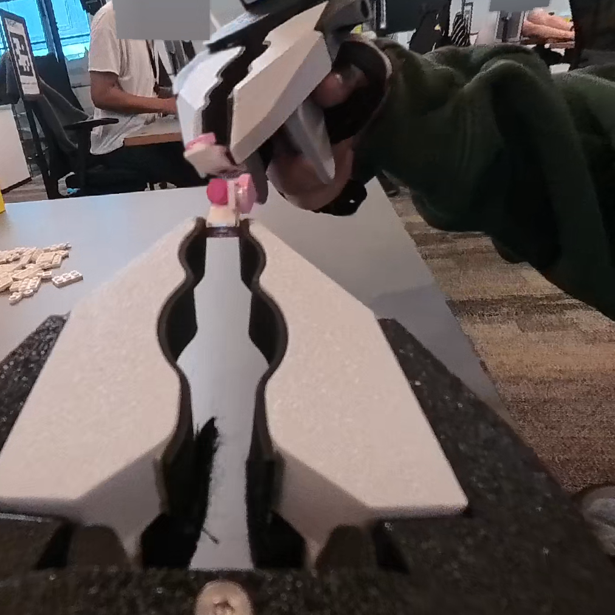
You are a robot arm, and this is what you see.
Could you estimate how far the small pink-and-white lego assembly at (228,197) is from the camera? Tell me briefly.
Its depth is about 13.9 cm.
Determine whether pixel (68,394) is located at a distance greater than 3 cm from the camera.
yep
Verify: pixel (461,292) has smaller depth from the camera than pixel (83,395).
nope
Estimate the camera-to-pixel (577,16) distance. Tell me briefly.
It's about 231.0 cm away.
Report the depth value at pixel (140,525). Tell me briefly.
Somewhere near 7.3 cm.
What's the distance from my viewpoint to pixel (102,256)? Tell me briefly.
46.7 cm from the camera.
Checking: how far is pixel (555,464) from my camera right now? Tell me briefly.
Roughly 117.2 cm from the viewpoint.
